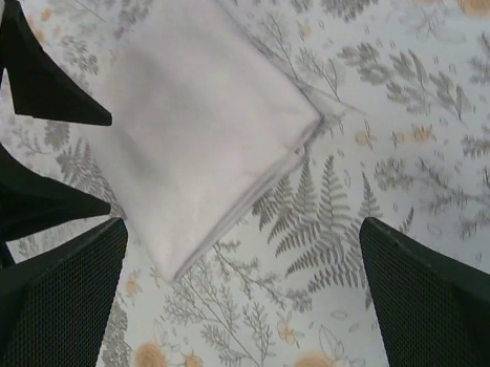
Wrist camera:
the white fabric located at (211, 124) L/R of the gripper: Left.
forward gripper travel left to the white fabric located at (211, 124): 205 mm.
